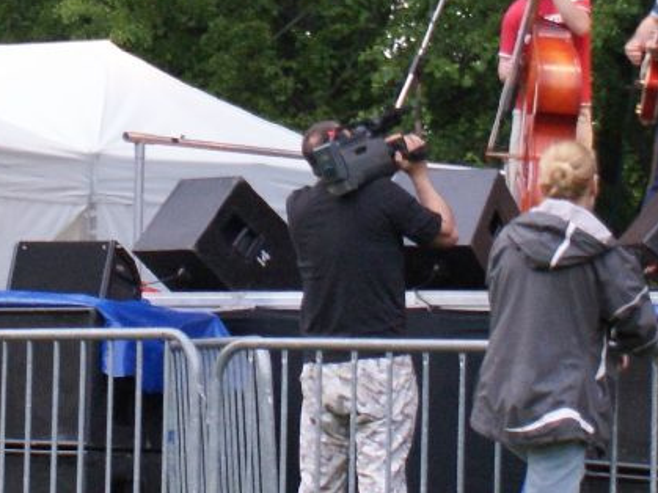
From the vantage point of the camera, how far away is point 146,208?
1771 centimetres

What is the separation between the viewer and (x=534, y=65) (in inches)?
449

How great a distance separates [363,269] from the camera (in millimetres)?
9131

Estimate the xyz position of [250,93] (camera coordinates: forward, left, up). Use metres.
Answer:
(23.32, 0.74, 1.43)

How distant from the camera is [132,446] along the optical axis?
392 inches

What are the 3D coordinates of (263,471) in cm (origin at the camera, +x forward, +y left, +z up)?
(870, 23, -79)

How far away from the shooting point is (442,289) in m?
12.2

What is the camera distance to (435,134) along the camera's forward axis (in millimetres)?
23067

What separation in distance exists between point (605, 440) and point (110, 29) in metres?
15.4

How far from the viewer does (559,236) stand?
7.37 m

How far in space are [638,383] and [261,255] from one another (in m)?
3.58

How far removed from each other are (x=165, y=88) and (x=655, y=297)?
27.6 ft

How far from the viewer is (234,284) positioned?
1207 cm

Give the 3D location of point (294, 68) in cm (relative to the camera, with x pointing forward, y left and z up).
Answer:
(2347, 33, 168)

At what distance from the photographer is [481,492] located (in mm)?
10283

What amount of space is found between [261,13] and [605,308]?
16142 millimetres

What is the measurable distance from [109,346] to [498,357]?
262 cm
